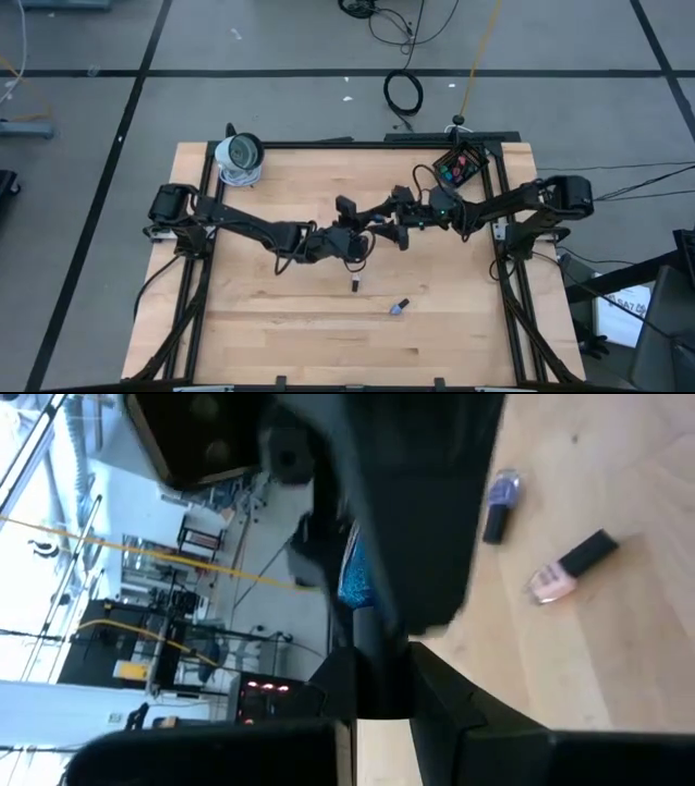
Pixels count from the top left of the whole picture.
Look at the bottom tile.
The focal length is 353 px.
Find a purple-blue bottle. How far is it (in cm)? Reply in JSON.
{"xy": [500, 501], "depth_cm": 28.9}
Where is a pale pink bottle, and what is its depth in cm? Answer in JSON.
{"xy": [570, 569], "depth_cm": 22.6}
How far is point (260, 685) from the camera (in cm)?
245.5
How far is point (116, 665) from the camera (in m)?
2.309
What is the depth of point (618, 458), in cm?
23.0
